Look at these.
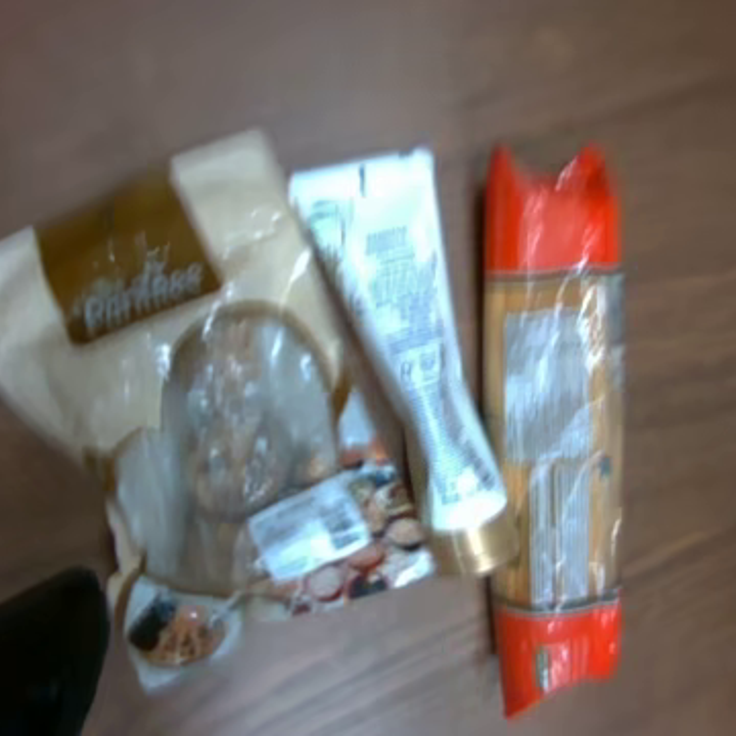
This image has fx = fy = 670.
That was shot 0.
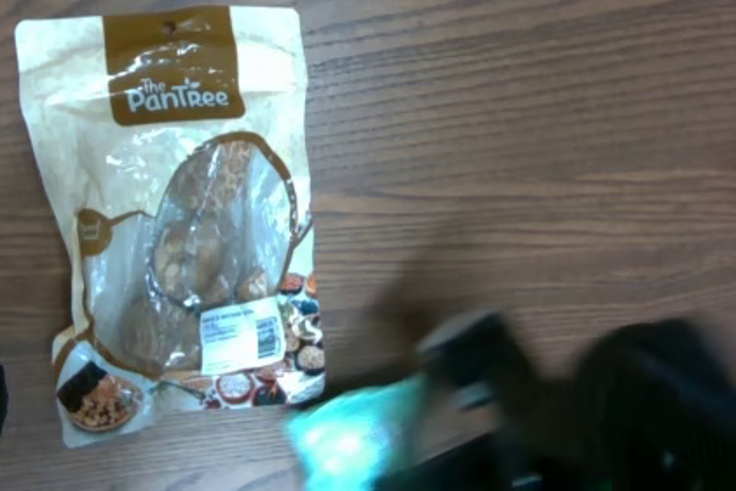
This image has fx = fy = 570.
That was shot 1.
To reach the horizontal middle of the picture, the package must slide right.
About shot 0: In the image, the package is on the right.
